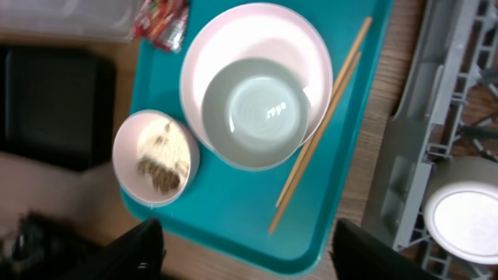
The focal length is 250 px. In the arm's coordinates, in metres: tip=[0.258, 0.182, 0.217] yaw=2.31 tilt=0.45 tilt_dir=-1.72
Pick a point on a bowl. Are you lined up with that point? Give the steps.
Bowl: at (254, 103)
Going straight down, the gripper lands at: (300, 153)
Gap right in the picture ≈ -0.058 m
Gap up in the picture ≈ 0.060 m
Picture right, in the arm's axes = (cos(yaw), sin(yaw)) = (cos(2.31), sin(2.31)) = (-0.674, 0.739)
Picture up, in the arm's axes = (-sin(yaw), cos(yaw)) = (-0.739, -0.674)
Move = gap right × picture right + gap up × picture up = -0.058 × (-0.674, 0.739) + 0.060 × (-0.739, -0.674) = (-0.005, -0.083) m
Goal = tip + move = (0.258, 0.182) + (-0.005, -0.083) = (0.253, 0.099) m
Length of the move = √((-0.005)² + (-0.083)²) = 0.083 m
Lined up (within 0.02 m)? 0.083 ≥ 0.02, so no
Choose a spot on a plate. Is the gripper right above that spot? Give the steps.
Plate: at (260, 30)
Going straight down, the gripper lands at: (300, 153)
Gap right in the picture ≈ -0.050 m
Gap up in the picture ≈ 0.146 m
Picture right, in the arm's axes = (cos(yaw), sin(yaw)) = (cos(2.31), sin(2.31)) = (-0.674, 0.739)
Picture up, in the arm's axes = (-sin(yaw), cos(yaw)) = (-0.739, -0.674)
Move = gap right × picture right + gap up × picture up = -0.050 × (-0.674, 0.739) + 0.146 × (-0.739, -0.674) = (-0.074, -0.135) m
Goal = tip + move = (0.258, 0.182) + (-0.074, -0.135) = (0.184, 0.047) m
Length of the move = √((-0.074)² + (-0.135)²) = 0.154 m
Lined up (within 0.02 m)? 0.154 ≥ 0.02, so no
